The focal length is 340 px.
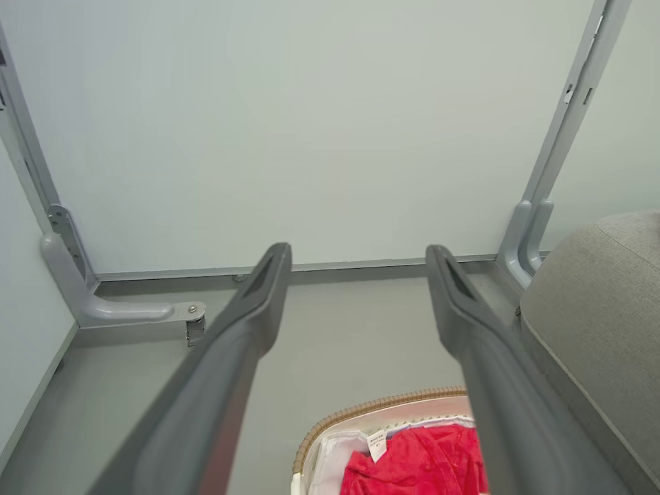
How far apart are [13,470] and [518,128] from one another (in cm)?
111.8

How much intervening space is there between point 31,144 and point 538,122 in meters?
1.00

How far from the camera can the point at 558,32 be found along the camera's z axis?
2.037ft

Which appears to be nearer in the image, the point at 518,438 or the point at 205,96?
the point at 518,438

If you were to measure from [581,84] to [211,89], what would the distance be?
29.79 inches

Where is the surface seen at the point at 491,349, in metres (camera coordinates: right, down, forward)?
(0.038, 0.024, 0.075)

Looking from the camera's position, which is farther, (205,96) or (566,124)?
(566,124)

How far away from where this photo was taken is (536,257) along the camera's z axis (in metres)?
0.91

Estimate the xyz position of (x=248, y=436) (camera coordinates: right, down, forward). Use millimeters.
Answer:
(-138, 320, 561)

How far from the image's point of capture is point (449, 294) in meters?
0.09

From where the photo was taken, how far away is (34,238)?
1.763 ft

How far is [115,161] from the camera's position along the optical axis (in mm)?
642

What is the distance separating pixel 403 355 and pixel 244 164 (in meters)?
0.52

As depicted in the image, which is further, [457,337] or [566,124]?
[566,124]

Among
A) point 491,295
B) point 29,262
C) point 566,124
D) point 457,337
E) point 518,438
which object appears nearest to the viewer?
point 518,438

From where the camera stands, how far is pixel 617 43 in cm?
64.4

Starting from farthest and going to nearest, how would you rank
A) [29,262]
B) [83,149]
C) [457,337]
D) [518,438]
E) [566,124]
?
[566,124] > [83,149] > [29,262] > [457,337] > [518,438]

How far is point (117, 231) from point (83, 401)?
1.093 ft

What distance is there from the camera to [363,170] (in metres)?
0.72

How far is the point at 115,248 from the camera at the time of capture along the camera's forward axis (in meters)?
0.74

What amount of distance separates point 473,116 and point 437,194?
0.592 ft

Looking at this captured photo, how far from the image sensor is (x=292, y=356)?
0.70 m

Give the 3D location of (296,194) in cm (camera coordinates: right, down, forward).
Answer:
(-6.9, -11.5, 72.8)
